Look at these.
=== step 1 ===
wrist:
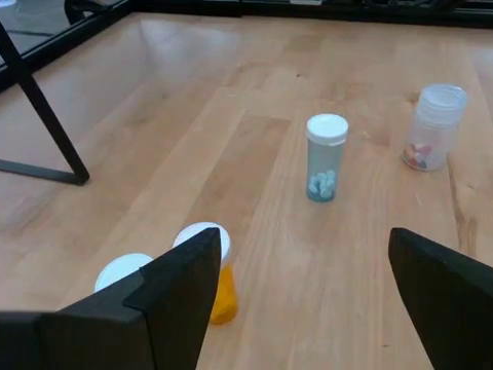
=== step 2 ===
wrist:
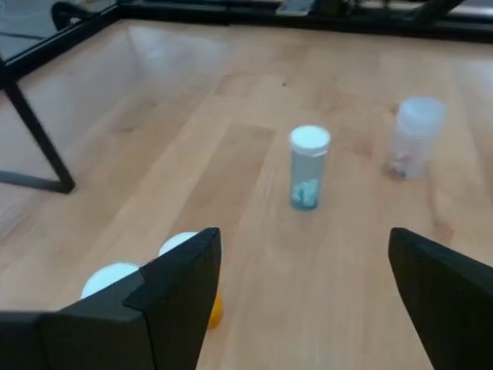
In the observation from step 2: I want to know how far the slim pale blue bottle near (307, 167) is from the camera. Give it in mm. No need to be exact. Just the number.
222

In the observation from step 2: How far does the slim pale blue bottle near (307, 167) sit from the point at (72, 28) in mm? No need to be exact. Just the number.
490

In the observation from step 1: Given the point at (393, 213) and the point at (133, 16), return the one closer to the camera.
point at (393, 213)

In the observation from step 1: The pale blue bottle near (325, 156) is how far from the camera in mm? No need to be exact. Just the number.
212

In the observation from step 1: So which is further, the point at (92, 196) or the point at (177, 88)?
point at (177, 88)

